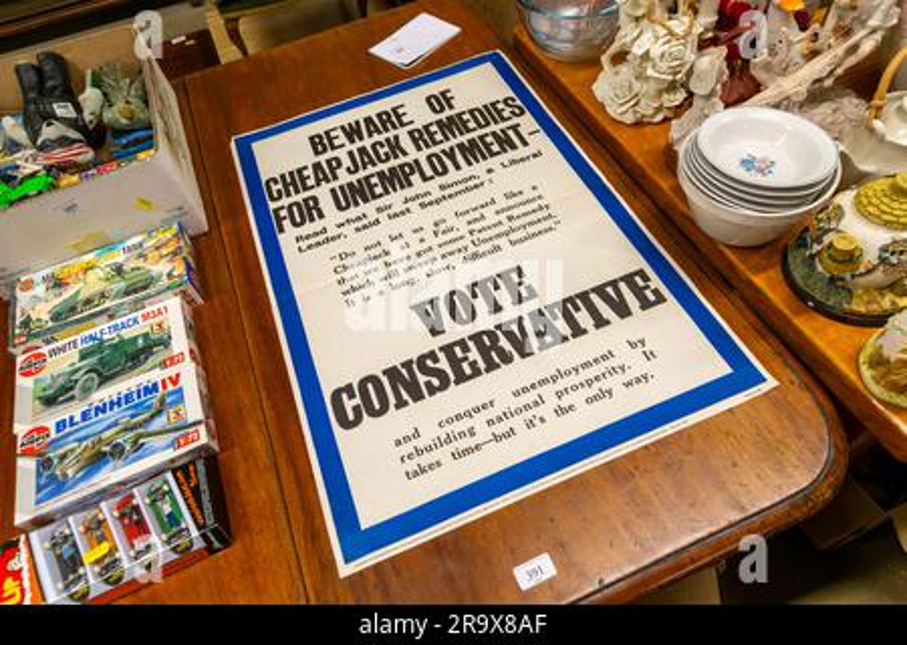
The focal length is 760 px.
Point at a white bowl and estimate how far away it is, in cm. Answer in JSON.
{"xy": [744, 218], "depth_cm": 92.9}
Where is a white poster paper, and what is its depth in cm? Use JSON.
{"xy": [468, 307], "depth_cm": 104.7}
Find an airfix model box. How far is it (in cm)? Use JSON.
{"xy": [109, 444], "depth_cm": 94.9}
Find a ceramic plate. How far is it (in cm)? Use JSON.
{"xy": [768, 148], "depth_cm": 96.6}
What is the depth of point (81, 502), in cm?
91.9
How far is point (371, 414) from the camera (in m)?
0.972
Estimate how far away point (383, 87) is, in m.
1.378
